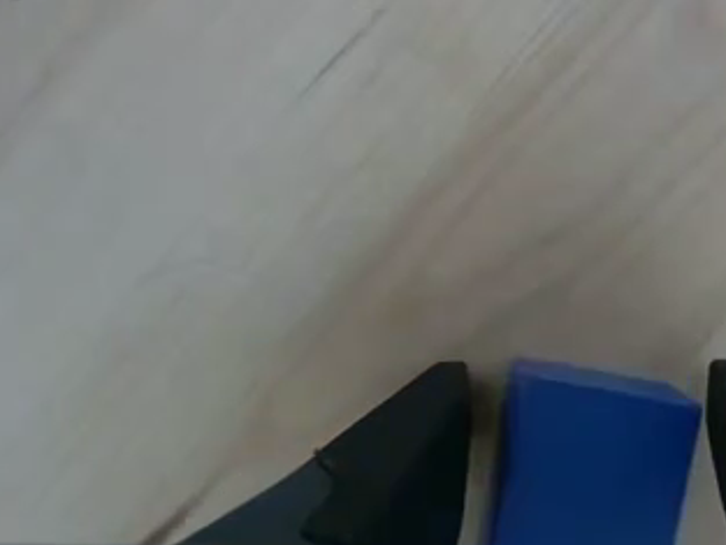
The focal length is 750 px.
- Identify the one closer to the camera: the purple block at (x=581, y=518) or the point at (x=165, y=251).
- The purple block at (x=581, y=518)
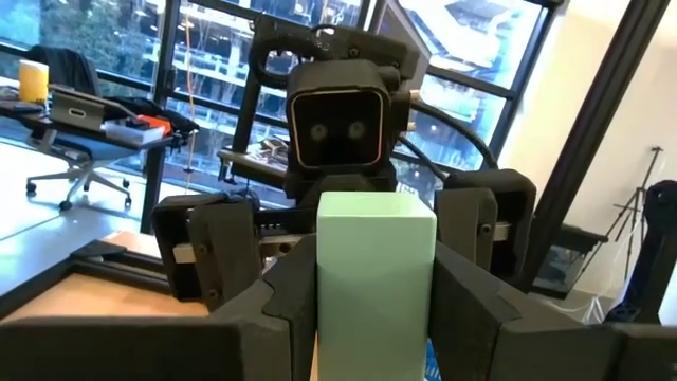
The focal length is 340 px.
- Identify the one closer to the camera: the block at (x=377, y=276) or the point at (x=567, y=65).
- The block at (x=377, y=276)
